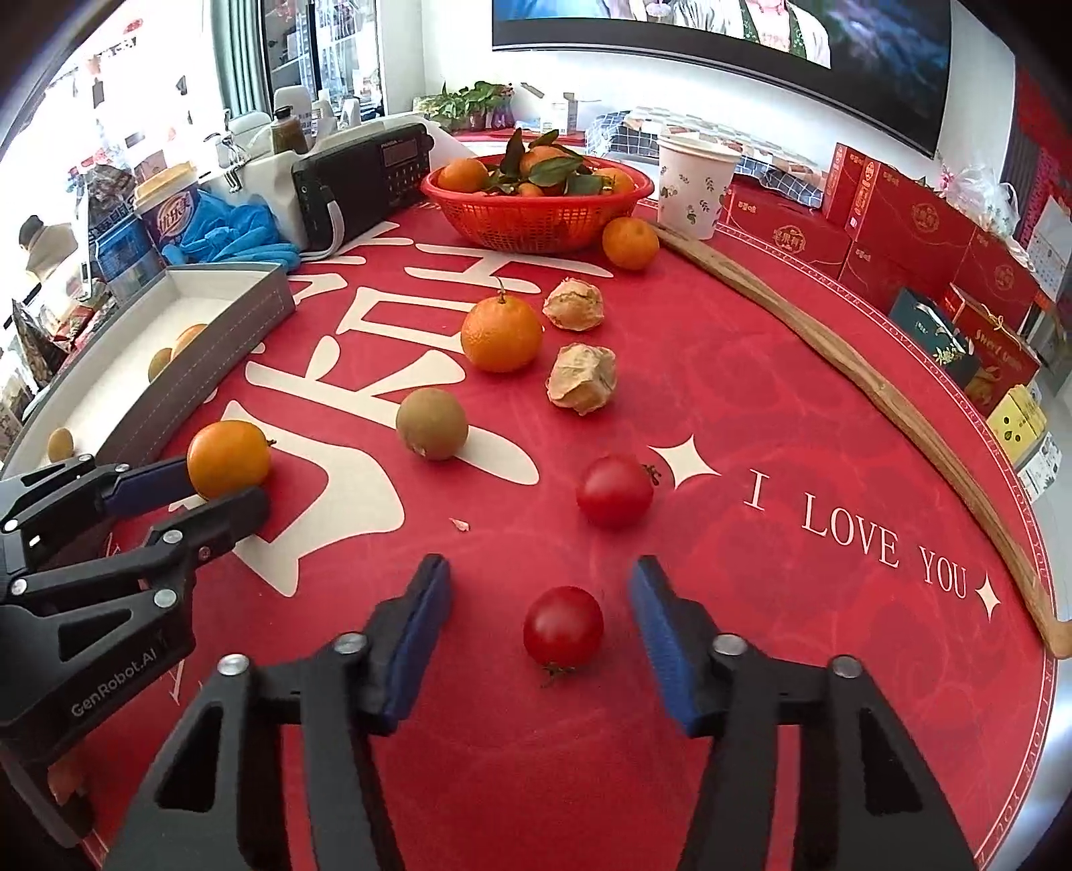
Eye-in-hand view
Let me know the depth of the cherry tomato. Answer in centimeters.
Answer:
10.1 cm.
Edge to edge, how wide is the cherry tomato? Answer in centimeters.
Answer:
2.2 cm.
Camera distance of the red basket? Answer in centimeters.
Answer:
22.5 cm.
